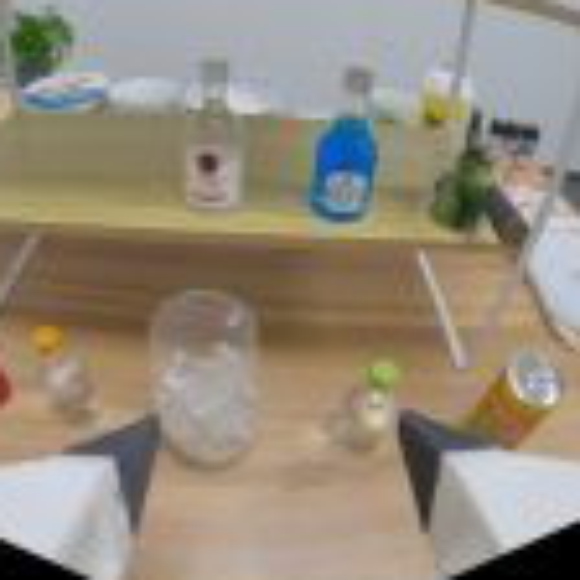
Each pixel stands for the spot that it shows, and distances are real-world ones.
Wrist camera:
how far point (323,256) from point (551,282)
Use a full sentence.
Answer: The direct distance between point (323,256) and point (551,282) works out to 28.4 cm.
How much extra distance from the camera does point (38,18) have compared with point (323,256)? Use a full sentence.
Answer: Relative to the camera, point (38,18) is deeper than point (323,256) by 55.2 cm.
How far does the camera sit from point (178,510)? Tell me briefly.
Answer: Point (178,510) sits 29.8 cm from the camera.
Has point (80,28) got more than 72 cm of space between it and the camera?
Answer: yes
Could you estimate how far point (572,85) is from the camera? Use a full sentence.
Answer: Relative to the camera, point (572,85) sits at a depth of 196.4 cm.
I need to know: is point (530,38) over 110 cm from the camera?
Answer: yes
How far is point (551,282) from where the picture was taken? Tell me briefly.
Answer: Along the camera's viewing axis, point (551,282) is 48.7 cm out.
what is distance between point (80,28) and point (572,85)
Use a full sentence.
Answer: The actual distance between point (80,28) and point (572,85) is close to 259.7 cm.
